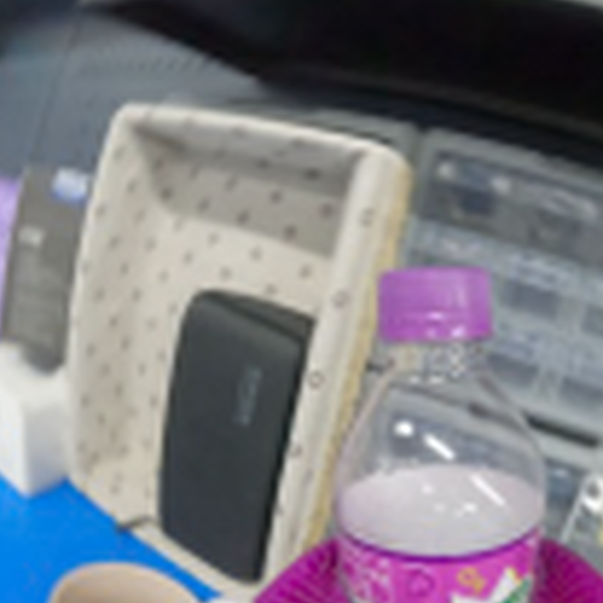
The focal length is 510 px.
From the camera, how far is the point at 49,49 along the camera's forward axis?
922 millimetres

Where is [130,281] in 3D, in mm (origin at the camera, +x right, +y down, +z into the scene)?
(-162, -20, 454)

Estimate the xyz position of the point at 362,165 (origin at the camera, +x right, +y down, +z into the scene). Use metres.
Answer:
(0.033, -0.079, 0.288)

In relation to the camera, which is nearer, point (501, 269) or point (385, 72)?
point (501, 269)

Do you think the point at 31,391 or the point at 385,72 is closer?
the point at 31,391

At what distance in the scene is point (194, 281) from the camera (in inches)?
17.42

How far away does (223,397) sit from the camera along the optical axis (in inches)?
13.26

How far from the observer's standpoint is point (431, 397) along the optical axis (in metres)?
0.106

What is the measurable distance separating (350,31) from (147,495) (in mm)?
441

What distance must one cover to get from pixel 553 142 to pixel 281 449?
0.395m

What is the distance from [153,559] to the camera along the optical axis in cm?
37.6

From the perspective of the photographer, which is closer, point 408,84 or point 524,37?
point 524,37

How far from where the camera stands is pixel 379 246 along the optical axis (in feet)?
1.033

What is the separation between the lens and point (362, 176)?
11.27 inches

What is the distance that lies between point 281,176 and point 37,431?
31.2 cm

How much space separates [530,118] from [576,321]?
0.250 m

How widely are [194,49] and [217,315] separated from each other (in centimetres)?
34.4

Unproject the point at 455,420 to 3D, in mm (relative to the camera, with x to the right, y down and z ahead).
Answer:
(32, 25, 102)

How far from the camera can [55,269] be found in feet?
1.585

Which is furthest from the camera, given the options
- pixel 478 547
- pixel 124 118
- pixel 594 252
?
pixel 124 118

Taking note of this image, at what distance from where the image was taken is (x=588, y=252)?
0.992ft

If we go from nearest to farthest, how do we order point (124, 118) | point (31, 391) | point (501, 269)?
point (501, 269) < point (124, 118) < point (31, 391)

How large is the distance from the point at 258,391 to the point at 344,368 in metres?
0.058
